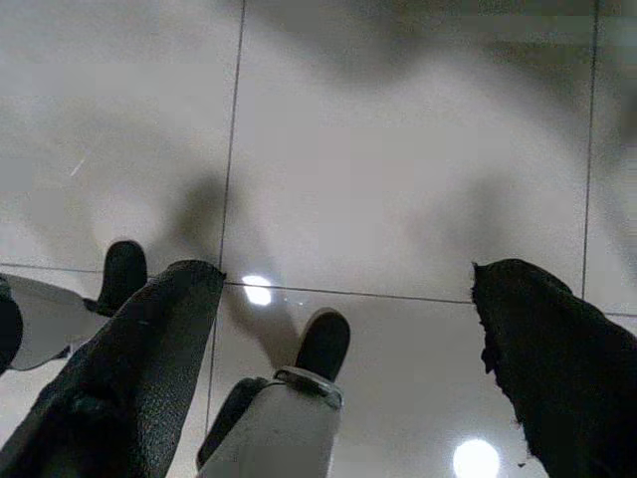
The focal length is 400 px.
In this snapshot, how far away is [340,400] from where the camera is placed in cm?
33.2

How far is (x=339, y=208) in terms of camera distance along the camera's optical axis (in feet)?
2.056

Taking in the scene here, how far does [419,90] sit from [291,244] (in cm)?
31.7

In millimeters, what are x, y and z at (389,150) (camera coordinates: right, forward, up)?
(113, 627, 131)

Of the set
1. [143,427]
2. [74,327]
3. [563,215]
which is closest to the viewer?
[143,427]

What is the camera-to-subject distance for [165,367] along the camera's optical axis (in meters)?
0.071

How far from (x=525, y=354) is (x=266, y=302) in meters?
0.573

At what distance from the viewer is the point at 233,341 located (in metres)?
0.636

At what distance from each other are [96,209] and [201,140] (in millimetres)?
206

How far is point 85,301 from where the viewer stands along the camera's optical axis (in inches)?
19.30

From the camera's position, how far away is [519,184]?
0.619 metres

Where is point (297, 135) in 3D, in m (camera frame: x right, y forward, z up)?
(-0.032, 0.636, 0.157)

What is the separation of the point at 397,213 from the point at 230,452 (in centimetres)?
47.5

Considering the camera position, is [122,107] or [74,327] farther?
[122,107]

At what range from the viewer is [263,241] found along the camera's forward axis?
632mm

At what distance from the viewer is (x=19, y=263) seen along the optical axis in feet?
2.165

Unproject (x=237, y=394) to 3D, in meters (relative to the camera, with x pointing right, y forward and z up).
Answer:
(-0.056, 0.279, -0.112)

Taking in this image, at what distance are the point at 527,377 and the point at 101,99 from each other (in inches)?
29.43

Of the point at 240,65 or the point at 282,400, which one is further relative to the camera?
the point at 240,65

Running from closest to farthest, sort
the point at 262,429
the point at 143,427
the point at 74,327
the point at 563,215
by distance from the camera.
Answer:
the point at 143,427
the point at 262,429
the point at 74,327
the point at 563,215

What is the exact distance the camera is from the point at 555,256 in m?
0.611

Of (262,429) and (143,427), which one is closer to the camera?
(143,427)
